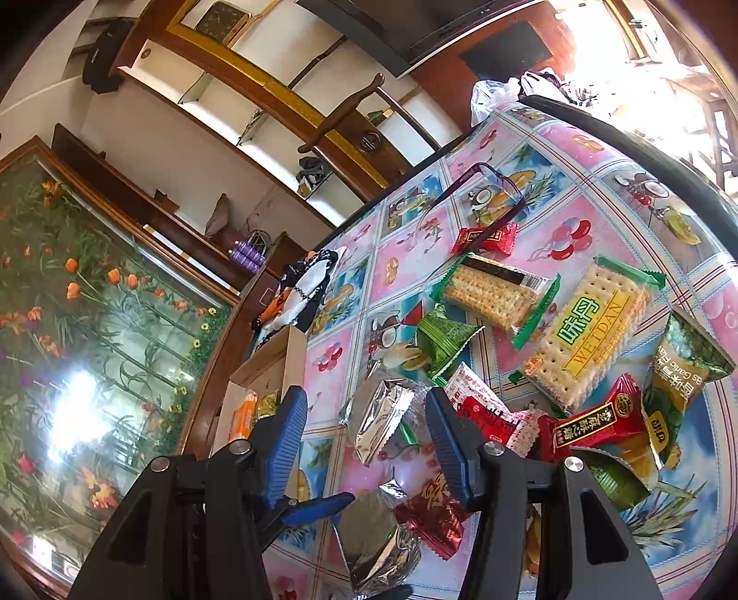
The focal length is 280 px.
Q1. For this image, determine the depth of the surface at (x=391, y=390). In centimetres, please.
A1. Approximately 19cm.

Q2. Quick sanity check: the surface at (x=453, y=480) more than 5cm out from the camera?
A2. Yes.

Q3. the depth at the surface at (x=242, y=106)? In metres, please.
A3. Estimated at 1.14m.

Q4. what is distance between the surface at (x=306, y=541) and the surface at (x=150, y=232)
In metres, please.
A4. Approximately 1.72m.

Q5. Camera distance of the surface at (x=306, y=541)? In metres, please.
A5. 0.21m.

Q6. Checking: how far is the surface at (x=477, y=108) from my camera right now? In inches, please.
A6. Roughly 38in from the viewpoint.

